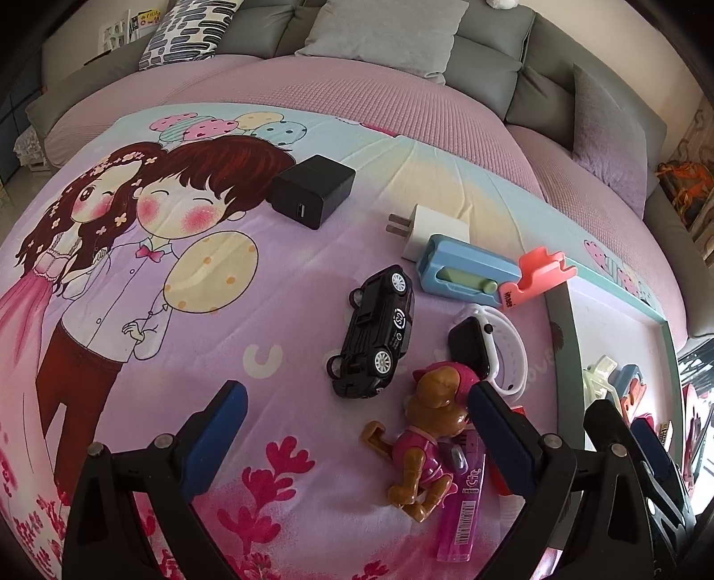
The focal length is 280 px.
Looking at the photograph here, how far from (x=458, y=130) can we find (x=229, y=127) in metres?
0.337

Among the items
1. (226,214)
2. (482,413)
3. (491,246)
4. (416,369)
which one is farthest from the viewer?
(491,246)

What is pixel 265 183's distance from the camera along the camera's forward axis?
193 mm

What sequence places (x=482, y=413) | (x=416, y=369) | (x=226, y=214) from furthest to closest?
(x=226, y=214) → (x=416, y=369) → (x=482, y=413)

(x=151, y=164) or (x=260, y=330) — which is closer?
(x=260, y=330)

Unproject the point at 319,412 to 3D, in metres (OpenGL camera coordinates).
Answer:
(-0.018, -0.052, -0.127)

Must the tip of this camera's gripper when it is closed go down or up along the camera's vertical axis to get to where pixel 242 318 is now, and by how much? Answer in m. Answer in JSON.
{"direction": "up", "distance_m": 0.029}

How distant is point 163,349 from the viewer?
0.408 ft

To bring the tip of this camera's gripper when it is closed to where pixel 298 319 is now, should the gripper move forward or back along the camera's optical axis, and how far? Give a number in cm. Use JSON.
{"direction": "forward", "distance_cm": 1.9}

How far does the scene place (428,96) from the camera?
1.346 ft

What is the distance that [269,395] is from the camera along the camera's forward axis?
12.7 cm

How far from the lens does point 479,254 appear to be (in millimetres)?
151

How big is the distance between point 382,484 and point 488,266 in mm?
138

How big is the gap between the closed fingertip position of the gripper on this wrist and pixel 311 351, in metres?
0.028

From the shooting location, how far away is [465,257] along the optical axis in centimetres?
14.9

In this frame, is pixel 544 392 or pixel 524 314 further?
pixel 524 314

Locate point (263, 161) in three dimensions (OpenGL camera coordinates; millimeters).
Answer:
(-80, 128, -206)

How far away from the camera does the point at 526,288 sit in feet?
0.540

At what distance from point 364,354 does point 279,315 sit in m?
0.055

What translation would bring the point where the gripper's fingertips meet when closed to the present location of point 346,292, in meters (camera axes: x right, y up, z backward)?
(-0.005, 0.044, -0.033)

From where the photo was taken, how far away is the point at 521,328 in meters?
0.176

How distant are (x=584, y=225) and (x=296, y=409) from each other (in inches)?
20.75

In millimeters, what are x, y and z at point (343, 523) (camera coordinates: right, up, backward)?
(-6, -104, -102)

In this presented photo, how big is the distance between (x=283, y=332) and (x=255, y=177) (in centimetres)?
13.6

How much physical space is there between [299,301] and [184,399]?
0.085 metres

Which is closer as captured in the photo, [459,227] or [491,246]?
[459,227]

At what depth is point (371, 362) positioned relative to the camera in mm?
113
